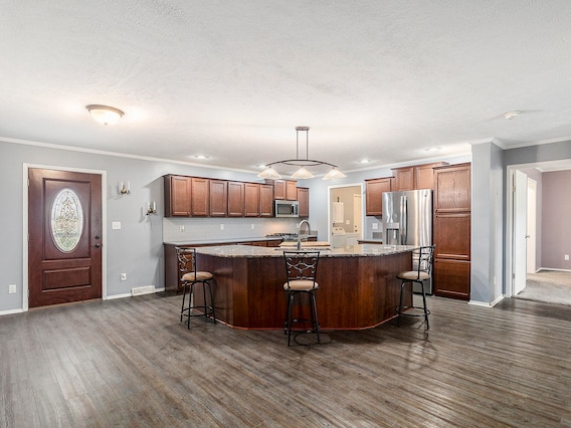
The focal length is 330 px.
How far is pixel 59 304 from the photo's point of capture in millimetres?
5152

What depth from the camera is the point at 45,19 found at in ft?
6.49

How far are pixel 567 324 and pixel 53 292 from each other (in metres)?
6.99

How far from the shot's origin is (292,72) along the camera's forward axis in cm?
265

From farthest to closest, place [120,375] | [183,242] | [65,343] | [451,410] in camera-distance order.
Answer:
[183,242] > [65,343] > [120,375] > [451,410]

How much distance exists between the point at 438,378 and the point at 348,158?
427 centimetres

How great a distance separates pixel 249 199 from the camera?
24.0ft

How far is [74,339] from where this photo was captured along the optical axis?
3682mm

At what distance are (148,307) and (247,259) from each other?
2.14 m

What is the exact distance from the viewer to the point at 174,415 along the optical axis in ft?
7.26

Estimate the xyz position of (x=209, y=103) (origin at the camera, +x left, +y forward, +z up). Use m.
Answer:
(0.76, 3.36, 1.10)

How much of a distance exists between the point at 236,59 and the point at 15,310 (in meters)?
4.83

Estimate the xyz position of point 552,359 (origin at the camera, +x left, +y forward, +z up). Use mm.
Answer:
(-2419, 2939, -1316)

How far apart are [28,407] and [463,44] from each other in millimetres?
3869

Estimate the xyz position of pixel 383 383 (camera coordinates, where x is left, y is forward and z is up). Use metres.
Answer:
(-0.76, 2.56, -1.31)

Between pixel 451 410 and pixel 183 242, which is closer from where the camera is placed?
pixel 451 410

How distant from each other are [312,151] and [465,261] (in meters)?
3.01

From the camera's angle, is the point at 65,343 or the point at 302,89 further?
the point at 65,343

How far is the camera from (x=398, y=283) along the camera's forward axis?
4419 millimetres

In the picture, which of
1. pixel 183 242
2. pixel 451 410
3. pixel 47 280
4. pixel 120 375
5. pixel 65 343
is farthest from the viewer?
pixel 183 242

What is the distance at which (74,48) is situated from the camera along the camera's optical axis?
231 centimetres

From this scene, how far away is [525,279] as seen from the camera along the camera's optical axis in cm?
606

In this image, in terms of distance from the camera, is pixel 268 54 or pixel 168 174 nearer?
pixel 268 54
